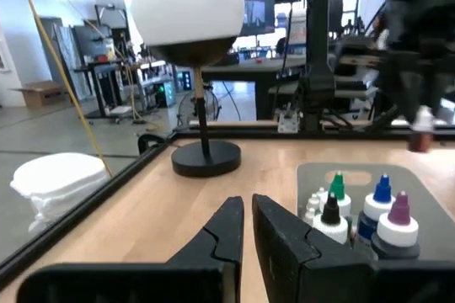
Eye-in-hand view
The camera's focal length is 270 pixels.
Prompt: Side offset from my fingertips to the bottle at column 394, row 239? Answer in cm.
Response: The lateral move that lines the hand up with the bottle at column 394, row 239 is 13 centimeters right.

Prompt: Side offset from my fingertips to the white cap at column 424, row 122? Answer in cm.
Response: The lateral move that lines the hand up with the white cap at column 424, row 122 is 20 centimeters right.

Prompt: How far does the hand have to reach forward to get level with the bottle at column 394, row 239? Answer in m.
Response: The approach-axis offset between the TCP and the bottle at column 394, row 239 is 0.09 meters.

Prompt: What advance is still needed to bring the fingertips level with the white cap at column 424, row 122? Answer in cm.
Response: To be level with the white cap at column 424, row 122, the gripper must still advance 18 centimeters.

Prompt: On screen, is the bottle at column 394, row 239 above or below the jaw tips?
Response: The bottle at column 394, row 239 appears below the jaw tips in the image.

